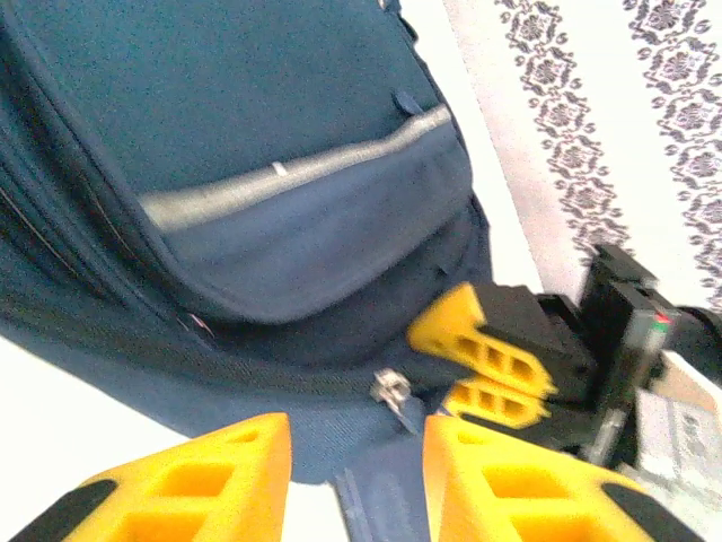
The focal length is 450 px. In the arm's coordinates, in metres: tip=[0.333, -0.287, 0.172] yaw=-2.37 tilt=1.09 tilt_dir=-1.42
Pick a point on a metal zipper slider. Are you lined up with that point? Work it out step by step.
Metal zipper slider: pixel (392, 391)
Spot straight below the gripper: (94, 433)
Gap right in the picture ≈ 0.046 m
Gap up in the picture ≈ 0.015 m
Picture right, in the arm's axes = (cos(yaw), sin(yaw)) = (cos(-2.37), sin(-2.37)) = (-0.717, -0.697)
Picture up, in the arm's axes = (-sin(yaw), cos(yaw)) = (0.697, -0.717)
Move = gap right * picture right + gap up * picture up = 0.046 * (-0.717, -0.697) + 0.015 * (0.697, -0.717) = (-0.023, -0.043) m
Target = tip + move = (0.333, -0.287) + (-0.023, -0.043) = (0.310, -0.330) m
Length of the move = sqrt((-0.023)^2 + (-0.043)^2) = 0.049 m
Lined up (within 0.02 m)? 0.049 >= 0.02, so no
